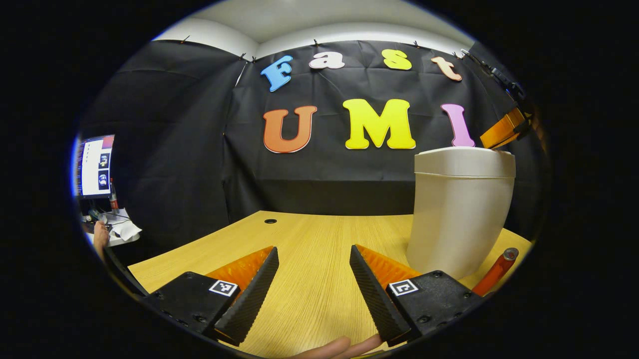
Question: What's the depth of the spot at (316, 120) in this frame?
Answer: 75.4 cm

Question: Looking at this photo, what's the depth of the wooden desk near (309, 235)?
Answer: 51.2 cm

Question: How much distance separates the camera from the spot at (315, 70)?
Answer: 74.8 cm

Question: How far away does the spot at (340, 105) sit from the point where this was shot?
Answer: 72.6 cm

